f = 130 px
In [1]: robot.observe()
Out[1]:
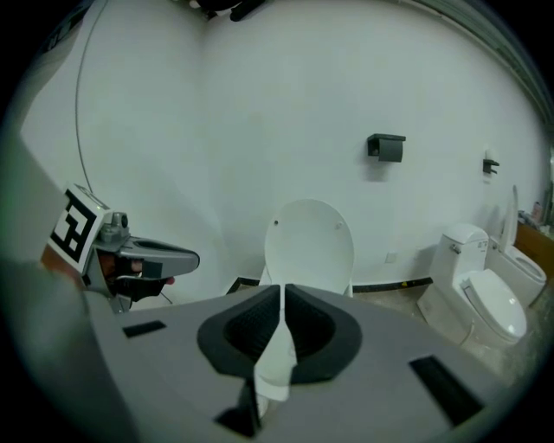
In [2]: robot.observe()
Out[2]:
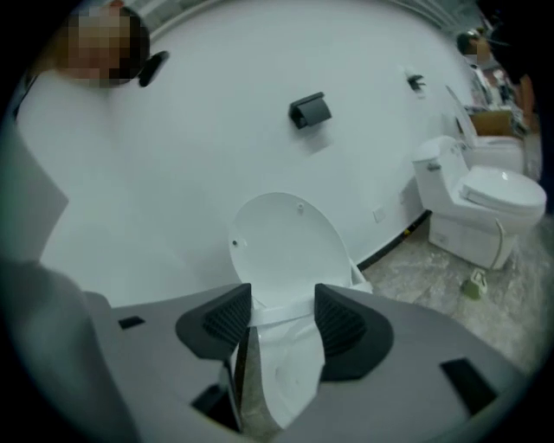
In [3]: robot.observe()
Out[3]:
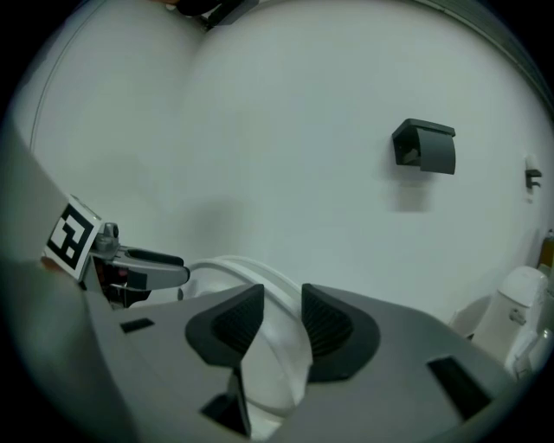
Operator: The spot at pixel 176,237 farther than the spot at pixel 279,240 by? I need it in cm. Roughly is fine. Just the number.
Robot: 19
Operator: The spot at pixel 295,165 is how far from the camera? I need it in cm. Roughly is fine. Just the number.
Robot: 39
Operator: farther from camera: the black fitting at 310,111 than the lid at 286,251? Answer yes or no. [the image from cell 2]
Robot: yes
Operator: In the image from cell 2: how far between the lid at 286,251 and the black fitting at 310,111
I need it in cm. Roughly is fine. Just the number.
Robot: 59
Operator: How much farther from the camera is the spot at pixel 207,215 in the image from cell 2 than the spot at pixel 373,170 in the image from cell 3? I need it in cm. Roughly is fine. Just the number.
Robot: 35
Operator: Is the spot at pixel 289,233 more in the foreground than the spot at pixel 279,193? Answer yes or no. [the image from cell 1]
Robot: yes
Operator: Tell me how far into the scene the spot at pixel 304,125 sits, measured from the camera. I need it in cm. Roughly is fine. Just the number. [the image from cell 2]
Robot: 56
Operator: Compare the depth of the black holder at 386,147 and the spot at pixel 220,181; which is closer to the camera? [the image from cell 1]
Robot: black holder at 386,147
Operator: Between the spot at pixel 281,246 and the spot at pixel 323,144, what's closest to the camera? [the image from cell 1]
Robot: spot at pixel 281,246
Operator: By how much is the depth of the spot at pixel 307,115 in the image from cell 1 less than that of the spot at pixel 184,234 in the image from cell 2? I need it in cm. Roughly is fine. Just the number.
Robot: 10
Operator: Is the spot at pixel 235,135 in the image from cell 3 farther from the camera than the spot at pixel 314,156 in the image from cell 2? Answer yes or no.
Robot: no
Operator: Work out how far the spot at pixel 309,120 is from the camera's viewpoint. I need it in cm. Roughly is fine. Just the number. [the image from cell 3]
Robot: 35
